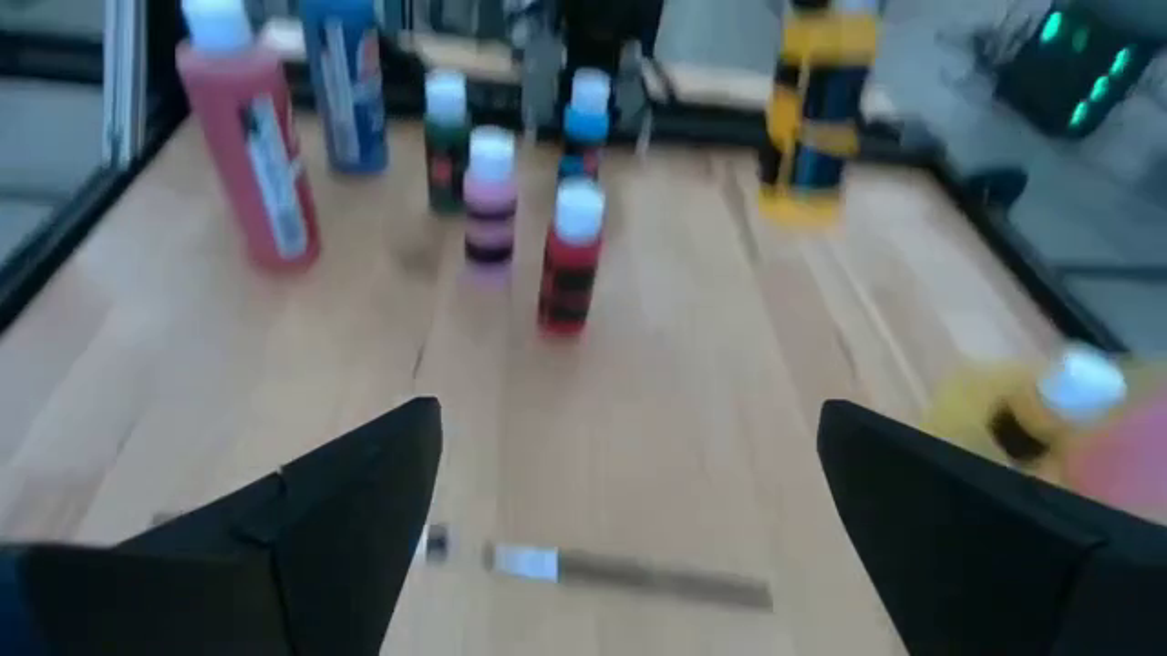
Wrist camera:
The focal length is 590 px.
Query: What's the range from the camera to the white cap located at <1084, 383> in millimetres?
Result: approximately 277 mm
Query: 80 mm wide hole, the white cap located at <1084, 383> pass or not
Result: yes
